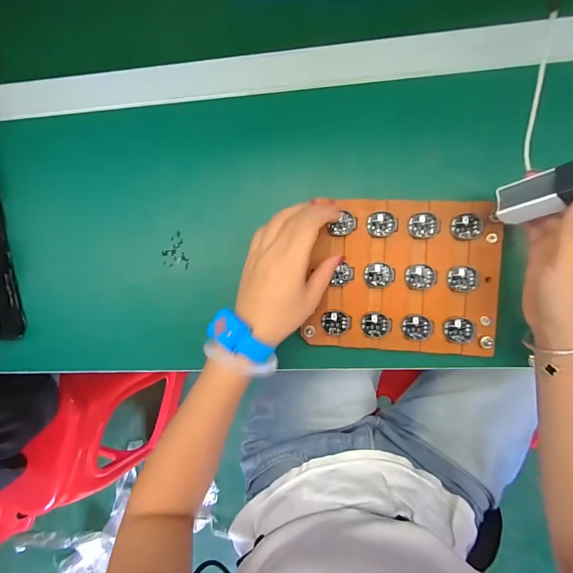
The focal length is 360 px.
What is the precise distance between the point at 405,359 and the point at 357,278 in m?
0.099

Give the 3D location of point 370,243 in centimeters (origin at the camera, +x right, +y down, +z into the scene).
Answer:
(8.5, -4.3, 36.2)

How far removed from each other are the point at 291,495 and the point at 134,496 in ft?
0.592

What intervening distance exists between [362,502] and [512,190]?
335mm

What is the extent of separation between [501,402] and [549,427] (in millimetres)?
151

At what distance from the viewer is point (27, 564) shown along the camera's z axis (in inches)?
52.75

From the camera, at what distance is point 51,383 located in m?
0.639

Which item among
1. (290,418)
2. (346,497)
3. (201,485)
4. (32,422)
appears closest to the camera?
(201,485)

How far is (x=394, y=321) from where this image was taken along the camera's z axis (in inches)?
14.18

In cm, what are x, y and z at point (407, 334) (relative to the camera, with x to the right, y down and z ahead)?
(12.1, 4.8, 35.9)

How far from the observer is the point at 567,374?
28.4 cm

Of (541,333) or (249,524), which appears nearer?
(541,333)

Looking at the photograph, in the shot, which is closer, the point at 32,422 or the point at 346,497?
the point at 346,497

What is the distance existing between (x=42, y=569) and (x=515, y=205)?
1948mm

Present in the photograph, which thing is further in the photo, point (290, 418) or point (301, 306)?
point (290, 418)

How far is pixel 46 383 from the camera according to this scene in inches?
24.57

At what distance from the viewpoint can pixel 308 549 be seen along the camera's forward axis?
0.879ft

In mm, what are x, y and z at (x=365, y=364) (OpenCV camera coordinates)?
(83, 83, 378)

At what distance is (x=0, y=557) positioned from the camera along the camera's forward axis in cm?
138.3

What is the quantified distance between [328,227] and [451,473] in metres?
0.353

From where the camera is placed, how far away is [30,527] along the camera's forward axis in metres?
1.135

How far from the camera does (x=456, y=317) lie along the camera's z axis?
0.353 meters

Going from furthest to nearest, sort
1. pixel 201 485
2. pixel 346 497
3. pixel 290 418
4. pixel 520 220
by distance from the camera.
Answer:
pixel 290 418
pixel 346 497
pixel 201 485
pixel 520 220
